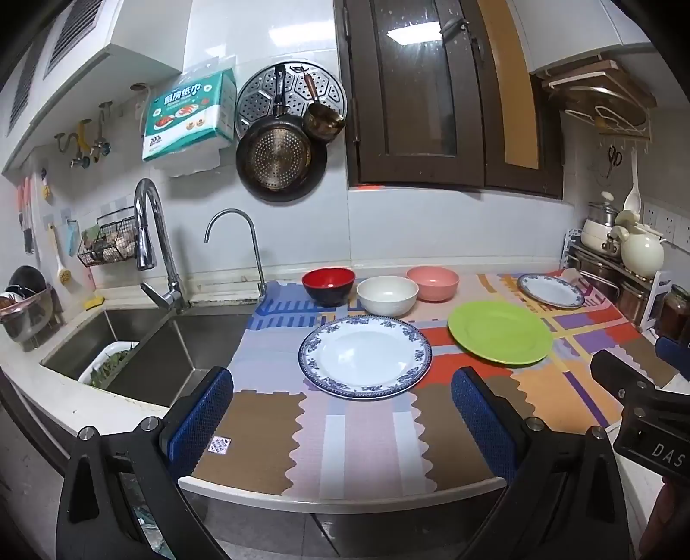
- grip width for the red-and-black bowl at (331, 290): 101 mm
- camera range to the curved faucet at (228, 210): 517 mm
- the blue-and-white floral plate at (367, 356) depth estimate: 429 mm
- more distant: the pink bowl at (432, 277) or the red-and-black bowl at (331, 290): the pink bowl
